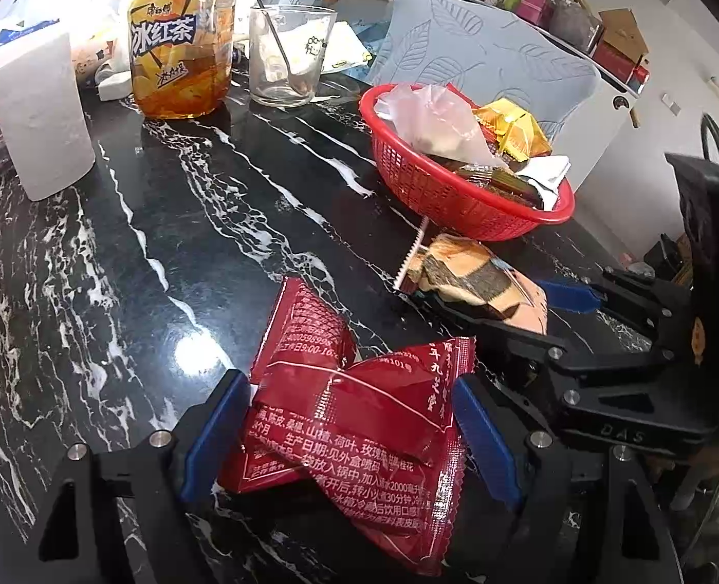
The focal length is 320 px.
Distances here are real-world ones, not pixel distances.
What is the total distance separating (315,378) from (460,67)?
0.626m

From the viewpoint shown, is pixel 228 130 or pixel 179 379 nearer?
pixel 179 379

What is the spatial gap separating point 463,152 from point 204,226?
0.156 meters

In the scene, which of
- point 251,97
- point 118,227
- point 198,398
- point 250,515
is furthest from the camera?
point 251,97

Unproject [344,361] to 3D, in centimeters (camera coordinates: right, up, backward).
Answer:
(-0.6, -2.6, -11.6)

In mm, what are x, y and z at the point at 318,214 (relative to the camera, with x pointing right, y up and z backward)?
(-26, 50, -197)

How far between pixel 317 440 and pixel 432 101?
0.160 m

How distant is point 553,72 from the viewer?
0.391 m

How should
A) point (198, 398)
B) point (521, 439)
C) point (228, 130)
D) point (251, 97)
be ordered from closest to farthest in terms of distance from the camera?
point (521, 439) < point (198, 398) < point (228, 130) < point (251, 97)

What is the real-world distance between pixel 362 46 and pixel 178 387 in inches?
18.25

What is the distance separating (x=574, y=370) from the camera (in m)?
0.106

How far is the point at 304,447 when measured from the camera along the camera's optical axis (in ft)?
0.303

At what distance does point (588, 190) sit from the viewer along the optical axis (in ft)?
6.475

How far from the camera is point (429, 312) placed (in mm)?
174

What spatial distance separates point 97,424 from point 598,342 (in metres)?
0.325

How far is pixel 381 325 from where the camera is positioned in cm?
16.2

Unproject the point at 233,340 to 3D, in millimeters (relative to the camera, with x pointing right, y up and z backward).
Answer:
(-59, -23, -138)

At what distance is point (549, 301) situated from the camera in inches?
6.92

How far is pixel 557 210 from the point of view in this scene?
0.170 metres

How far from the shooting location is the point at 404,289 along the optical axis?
15.9cm

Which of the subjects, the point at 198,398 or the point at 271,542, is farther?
the point at 198,398

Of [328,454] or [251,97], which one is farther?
[251,97]

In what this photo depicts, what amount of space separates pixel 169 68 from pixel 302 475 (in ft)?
1.018
